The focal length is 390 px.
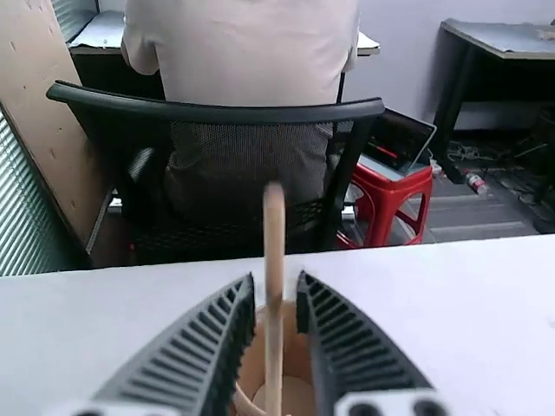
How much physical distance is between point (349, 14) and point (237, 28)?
7.65 inches

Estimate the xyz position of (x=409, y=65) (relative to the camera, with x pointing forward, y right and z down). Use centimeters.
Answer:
(209.7, 69.8, -77.1)

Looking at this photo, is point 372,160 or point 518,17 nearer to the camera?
point 372,160

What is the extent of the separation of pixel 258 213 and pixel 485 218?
141.5 cm

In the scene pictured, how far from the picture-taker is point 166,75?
684 mm

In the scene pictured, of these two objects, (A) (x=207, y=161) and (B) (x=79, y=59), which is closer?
(A) (x=207, y=161)

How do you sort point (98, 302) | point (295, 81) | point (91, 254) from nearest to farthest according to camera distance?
1. point (98, 302)
2. point (295, 81)
3. point (91, 254)

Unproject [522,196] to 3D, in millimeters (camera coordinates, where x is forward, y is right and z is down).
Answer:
(1951, 1209, -68)

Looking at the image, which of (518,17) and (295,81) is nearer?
(295,81)

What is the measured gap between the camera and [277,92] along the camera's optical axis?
0.681 m

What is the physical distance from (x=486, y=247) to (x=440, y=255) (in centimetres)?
7.1

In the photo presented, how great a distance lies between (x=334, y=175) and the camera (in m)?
0.737

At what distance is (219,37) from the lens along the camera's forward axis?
0.623 m

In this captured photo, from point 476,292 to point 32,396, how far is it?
51.1cm

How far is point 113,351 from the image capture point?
1.421 ft

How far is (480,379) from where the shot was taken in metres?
0.401

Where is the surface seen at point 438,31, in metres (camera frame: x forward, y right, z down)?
(2.012, 0.816, -0.913)

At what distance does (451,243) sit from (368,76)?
5.739ft

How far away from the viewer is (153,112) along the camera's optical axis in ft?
1.832

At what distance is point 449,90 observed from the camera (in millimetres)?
2141

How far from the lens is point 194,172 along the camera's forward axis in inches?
29.26

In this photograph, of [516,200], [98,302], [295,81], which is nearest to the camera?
[98,302]

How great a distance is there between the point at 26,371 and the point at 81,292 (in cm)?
11.0
